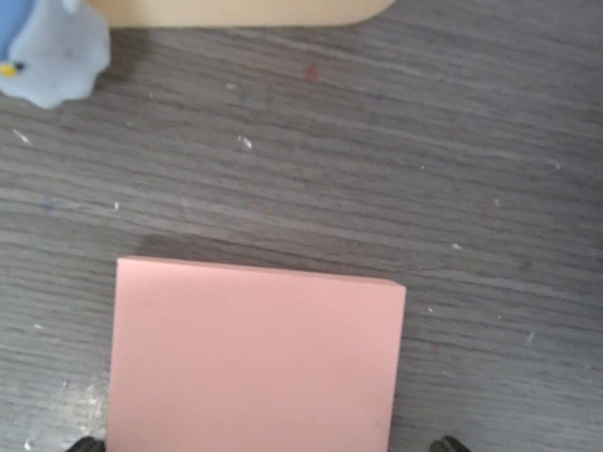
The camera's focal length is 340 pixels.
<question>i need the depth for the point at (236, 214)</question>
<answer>In this image, the depth of the point at (236, 214) is roughly 9.7cm.</answer>
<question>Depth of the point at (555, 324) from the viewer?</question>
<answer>From the viewpoint of this photo, the point at (555, 324) is 11.0cm away.</answer>
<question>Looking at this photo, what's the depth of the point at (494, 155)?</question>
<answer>The point at (494, 155) lies at roughly 10.8cm from the camera.</answer>
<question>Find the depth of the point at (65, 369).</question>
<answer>The camera's distance to the point at (65, 369) comes out to 9.0cm.</answer>
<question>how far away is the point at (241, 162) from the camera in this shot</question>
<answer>Judging by eye, the point at (241, 162) is 9.8cm from the camera.</answer>
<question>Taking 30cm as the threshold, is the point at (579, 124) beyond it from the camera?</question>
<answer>no</answer>
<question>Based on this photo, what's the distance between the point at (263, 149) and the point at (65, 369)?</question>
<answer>The 3D distance between the point at (263, 149) and the point at (65, 369) comes to 8.1cm.</answer>
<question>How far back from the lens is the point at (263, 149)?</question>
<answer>Judging by eye, the point at (263, 149) is 9.9cm from the camera.</answer>
